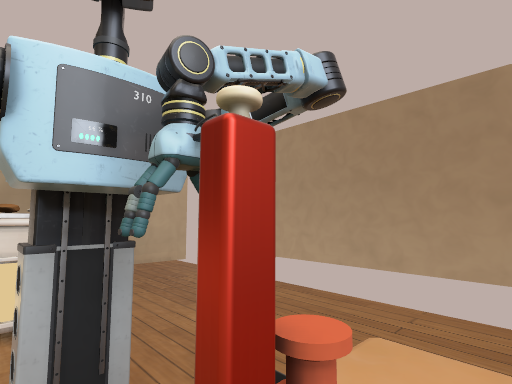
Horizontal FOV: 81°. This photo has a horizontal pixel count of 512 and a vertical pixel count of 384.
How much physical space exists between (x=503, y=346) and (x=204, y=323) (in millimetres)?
3044

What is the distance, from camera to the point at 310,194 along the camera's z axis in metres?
6.88

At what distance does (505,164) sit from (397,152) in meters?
1.58

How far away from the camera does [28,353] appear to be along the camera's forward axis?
563mm

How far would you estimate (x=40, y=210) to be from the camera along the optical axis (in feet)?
1.95

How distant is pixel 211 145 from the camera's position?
164mm

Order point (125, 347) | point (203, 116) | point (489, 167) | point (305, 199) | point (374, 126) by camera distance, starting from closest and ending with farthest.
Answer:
point (203, 116)
point (125, 347)
point (489, 167)
point (374, 126)
point (305, 199)

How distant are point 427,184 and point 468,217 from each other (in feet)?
2.60

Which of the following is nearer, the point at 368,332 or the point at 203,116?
the point at 203,116

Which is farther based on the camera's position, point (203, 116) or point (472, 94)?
point (472, 94)

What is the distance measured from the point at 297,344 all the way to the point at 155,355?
2.32m

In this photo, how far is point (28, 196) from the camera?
5094 millimetres

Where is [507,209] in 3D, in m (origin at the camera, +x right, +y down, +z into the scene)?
(3.653, 0.254, 4.328)

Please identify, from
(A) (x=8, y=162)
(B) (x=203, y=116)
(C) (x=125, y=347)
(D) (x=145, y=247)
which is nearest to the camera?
(B) (x=203, y=116)

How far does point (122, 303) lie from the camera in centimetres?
68.4

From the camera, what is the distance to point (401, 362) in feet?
1.11

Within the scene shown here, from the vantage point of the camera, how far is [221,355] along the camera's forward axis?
0.15m

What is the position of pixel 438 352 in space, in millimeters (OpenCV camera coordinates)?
(1320, 1161, 2156)

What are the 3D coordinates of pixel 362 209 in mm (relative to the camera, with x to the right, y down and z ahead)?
(2124, 349, 5941)

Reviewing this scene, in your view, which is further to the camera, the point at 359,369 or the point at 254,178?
the point at 359,369

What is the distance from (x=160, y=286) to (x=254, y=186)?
4.48 meters

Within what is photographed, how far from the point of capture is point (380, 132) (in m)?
5.77

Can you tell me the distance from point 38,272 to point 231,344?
60.3 cm
